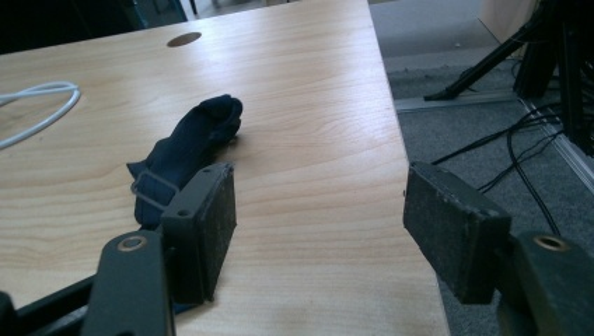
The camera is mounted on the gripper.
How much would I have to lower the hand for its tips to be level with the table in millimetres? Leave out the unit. 45
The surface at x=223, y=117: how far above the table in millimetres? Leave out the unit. 25
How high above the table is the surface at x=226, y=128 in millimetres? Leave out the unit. 18
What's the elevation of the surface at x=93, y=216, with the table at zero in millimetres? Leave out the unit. 0
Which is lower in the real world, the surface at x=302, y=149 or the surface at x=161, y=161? surface at x=302, y=149
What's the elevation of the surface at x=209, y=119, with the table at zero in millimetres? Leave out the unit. 28
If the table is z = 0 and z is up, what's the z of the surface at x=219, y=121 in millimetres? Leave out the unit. 23
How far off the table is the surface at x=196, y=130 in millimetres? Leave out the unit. 27
